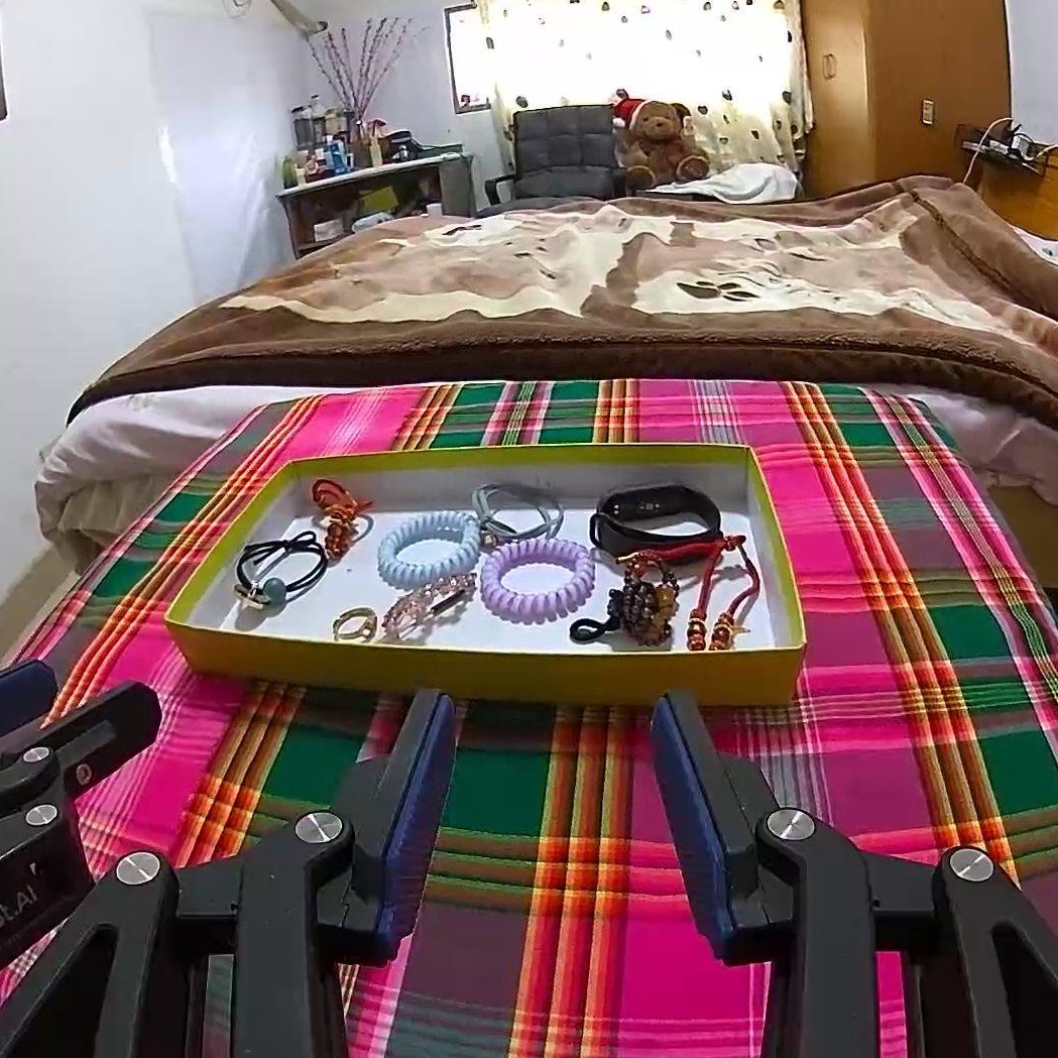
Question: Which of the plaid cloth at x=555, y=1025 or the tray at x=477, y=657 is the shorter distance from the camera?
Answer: The plaid cloth is the nearer one.

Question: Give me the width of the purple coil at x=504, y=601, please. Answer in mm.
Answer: Close to 53 mm.

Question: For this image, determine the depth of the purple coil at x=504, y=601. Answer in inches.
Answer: Approximately 11.0 in.

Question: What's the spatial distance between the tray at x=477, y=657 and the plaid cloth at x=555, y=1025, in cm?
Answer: They're about 13.2 cm apart.

